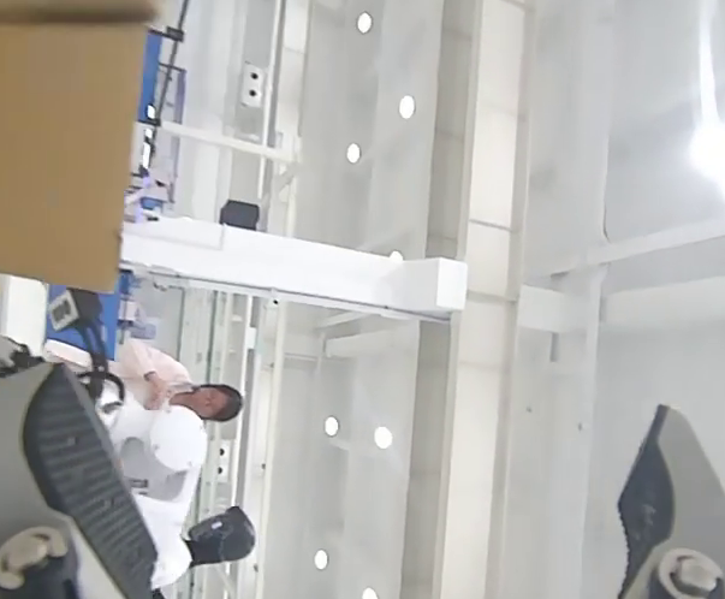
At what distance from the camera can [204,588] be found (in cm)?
706.0

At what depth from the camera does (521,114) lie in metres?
6.25

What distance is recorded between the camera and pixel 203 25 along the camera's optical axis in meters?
7.57

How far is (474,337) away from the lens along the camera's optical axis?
235.30 inches

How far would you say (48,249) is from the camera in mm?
414

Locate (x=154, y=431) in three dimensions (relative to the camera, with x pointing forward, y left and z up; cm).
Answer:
(62.1, 22.9, -14.4)

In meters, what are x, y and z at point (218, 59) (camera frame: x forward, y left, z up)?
(7.605, 1.805, 2.987)

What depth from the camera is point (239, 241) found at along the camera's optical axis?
6.20m

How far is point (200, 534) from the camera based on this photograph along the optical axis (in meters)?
2.05

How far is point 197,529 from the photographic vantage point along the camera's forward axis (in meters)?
2.08

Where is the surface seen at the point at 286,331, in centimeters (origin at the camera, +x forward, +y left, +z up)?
(772.2, 99.8, -42.5)

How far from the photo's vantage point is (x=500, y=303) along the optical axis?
20.032ft
